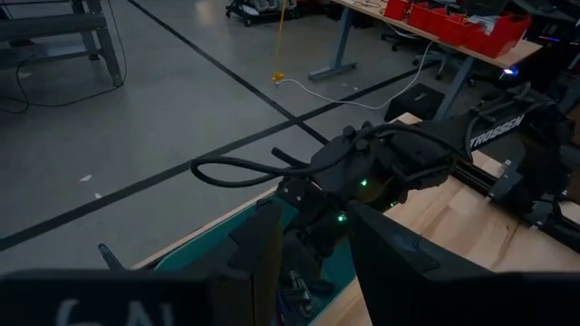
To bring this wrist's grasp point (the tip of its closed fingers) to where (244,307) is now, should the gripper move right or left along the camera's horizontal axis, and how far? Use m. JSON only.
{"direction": "left", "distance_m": 0.019}

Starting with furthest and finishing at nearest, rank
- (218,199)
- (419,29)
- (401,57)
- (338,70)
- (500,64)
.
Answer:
(401,57) > (338,70) > (419,29) > (500,64) > (218,199)

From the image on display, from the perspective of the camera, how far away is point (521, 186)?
2.258ft

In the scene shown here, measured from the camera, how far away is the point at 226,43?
3317mm

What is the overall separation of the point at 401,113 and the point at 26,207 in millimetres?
2584

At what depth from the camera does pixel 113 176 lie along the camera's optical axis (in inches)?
66.40

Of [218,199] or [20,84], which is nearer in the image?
[218,199]

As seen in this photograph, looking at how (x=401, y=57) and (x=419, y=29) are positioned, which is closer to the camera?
(x=419, y=29)

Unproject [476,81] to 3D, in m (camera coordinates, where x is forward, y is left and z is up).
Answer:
(3.600, -2.280, 1.049)

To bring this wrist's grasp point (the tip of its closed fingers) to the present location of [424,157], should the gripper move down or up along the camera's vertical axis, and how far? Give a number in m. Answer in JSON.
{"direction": "up", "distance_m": 0.029}

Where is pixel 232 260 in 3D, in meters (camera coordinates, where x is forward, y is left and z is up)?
(0.062, 0.013, -0.020)

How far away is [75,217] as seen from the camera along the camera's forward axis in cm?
145.1

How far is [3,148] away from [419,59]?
4194mm

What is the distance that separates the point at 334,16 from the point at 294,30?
3.749 feet

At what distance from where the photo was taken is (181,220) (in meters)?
1.525

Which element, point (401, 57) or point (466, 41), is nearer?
point (466, 41)

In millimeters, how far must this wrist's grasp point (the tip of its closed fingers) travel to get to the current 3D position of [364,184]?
194

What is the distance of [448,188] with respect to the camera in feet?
2.456

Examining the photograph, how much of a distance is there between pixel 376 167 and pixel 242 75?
2710 mm

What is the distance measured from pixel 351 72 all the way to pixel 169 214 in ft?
8.206

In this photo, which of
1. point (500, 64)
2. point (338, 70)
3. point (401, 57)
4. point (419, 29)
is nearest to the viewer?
point (500, 64)

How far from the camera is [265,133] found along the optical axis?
2.185m

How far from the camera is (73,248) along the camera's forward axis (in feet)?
4.379

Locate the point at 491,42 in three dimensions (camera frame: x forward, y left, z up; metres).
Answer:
(1.850, -1.272, 0.789)

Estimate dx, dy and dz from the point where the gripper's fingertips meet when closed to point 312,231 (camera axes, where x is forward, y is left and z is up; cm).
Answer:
(24.2, -1.4, -5.9)

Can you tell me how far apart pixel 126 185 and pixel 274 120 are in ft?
3.742

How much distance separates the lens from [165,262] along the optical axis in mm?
395
